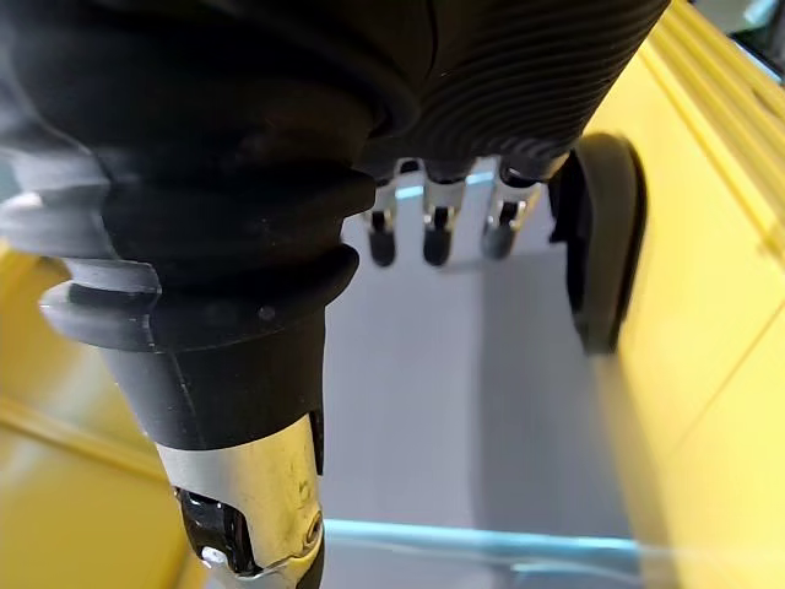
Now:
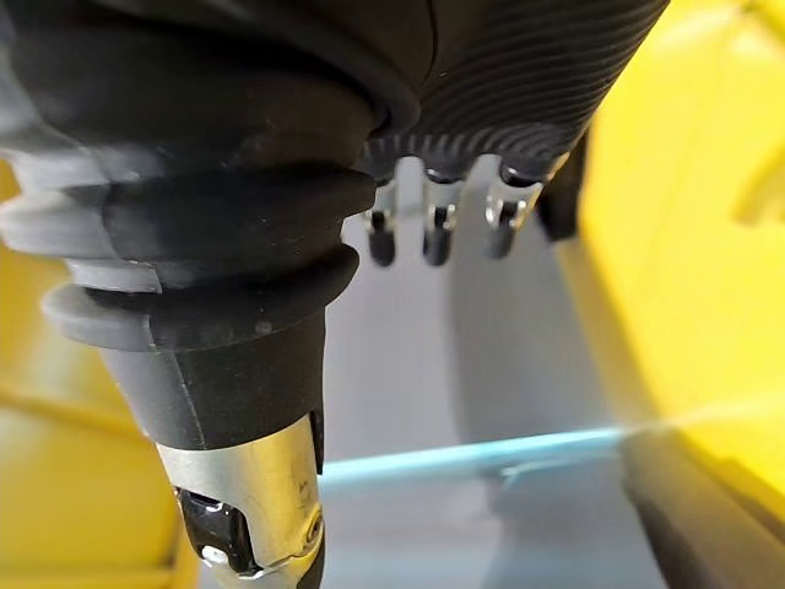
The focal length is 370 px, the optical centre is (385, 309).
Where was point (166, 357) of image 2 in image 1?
on the gripper
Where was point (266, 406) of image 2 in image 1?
on the gripper
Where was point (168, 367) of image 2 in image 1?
on the gripper
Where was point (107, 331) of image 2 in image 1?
on the gripper
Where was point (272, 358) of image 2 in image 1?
on the gripper
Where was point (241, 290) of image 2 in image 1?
on the gripper
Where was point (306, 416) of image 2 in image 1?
on the gripper
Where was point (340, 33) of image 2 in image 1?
on the gripper
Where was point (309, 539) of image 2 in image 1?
on the gripper
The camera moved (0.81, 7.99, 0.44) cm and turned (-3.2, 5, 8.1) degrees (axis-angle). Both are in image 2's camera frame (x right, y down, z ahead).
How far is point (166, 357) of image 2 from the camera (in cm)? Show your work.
In image 1: it moves with the camera, so can't triangulate
Depth ≈ 6.3 cm
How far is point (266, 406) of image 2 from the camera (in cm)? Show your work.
In image 1: it moves with the camera, so can't triangulate
Depth ≈ 7.6 cm
